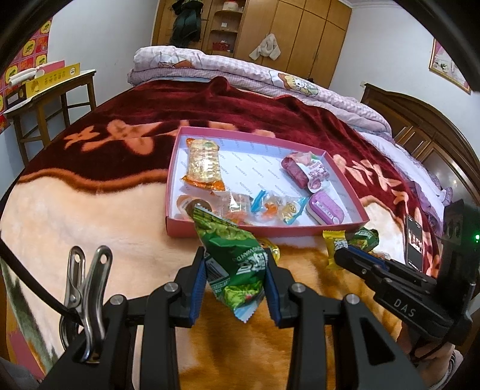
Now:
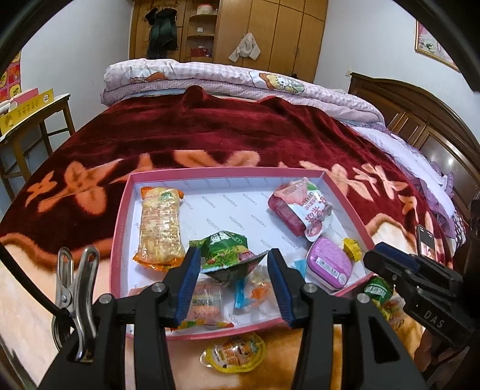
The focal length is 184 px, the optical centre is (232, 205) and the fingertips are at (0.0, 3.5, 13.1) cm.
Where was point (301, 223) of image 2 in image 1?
[305, 177]
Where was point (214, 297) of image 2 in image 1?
[244, 204]
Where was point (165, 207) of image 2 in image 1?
[208, 149]
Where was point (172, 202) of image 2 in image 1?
[213, 148]
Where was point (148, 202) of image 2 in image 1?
[195, 146]
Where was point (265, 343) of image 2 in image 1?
[278, 247]
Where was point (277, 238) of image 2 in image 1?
[286, 187]
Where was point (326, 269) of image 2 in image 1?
[323, 210]
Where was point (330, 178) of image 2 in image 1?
[330, 156]
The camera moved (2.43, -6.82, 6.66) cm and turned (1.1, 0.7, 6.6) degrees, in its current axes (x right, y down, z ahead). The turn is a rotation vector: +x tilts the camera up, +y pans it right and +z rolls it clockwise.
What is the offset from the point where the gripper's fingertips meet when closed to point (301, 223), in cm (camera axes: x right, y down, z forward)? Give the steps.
Match in image 1: (305, 177)
Lens distortion: too large to triangulate
Depth ~ 19.0 cm
Right of the camera ~ 7.5 cm
Down from the camera ~ 2.0 cm
From the fingertips = (right, down, depth) - fingertips = (7.5, 2.0, 19.0) - (0.0, 3.5, 13.1) = (7.5, -1.5, 5.9) cm
Would closing now pinch that exact spot? no
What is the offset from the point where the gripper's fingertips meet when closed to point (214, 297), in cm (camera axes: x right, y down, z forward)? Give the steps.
Match in image 1: (244, 204)
Lens distortion: too large to triangulate
Depth ~ 12.9 cm
Right of the camera ~ -1.4 cm
Down from the camera ~ 7.1 cm
From the fingertips = (right, down, depth) - fingertips = (-1.4, 7.1, 12.9) - (0.0, 3.5, 13.1) = (-1.4, 3.6, -0.2) cm
Would closing now pinch that exact spot? no
